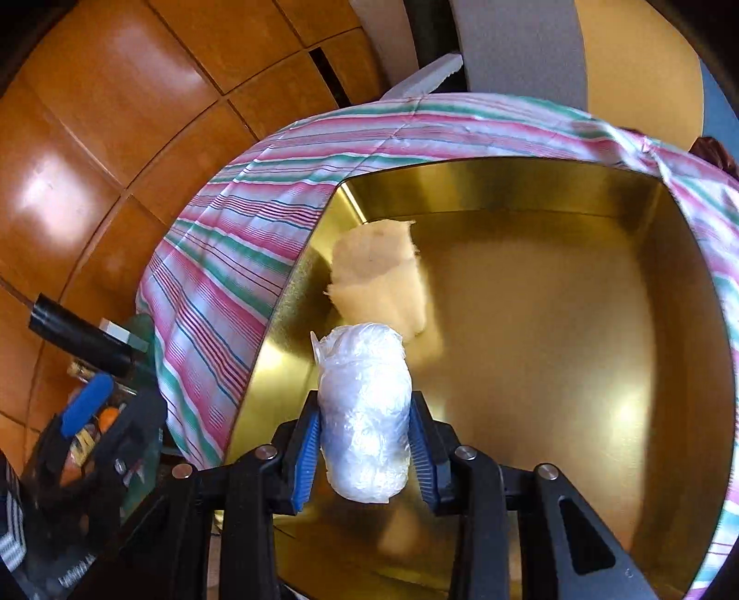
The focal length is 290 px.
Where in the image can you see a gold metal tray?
(600,194)

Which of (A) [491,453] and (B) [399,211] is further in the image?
(B) [399,211]

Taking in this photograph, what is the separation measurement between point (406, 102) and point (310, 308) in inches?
14.93

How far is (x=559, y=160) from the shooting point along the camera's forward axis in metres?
0.14

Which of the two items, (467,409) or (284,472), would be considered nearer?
(284,472)

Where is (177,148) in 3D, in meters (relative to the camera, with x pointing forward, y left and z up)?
(0.527, 0.493, 0.462)

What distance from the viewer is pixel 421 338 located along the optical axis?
0.589 feet

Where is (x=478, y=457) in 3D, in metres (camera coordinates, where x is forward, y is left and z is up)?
(0.071, -0.033, -0.039)

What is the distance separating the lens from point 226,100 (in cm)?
55.8

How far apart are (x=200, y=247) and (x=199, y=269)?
0.240ft

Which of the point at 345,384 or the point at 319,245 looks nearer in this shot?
the point at 345,384

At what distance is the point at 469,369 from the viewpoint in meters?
0.16

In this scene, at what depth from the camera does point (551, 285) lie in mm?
157

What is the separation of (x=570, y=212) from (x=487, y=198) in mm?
72

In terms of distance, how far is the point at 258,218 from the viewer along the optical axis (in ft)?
1.14

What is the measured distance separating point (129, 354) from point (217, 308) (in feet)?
0.84

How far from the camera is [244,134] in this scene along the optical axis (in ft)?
2.15

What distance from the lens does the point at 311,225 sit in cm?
29.1
